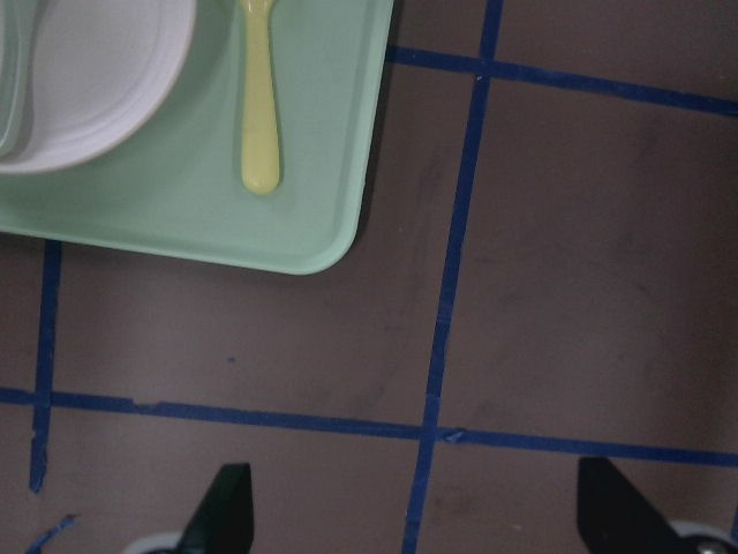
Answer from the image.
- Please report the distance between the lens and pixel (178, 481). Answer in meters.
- 0.344 meters.
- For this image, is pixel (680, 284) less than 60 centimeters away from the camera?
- Yep.
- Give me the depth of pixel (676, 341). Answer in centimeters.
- 35.8 centimeters.
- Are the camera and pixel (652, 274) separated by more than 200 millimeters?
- Yep.
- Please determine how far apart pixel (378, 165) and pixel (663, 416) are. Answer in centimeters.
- 25.7 centimeters.
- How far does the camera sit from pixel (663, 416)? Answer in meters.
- 0.365 meters.
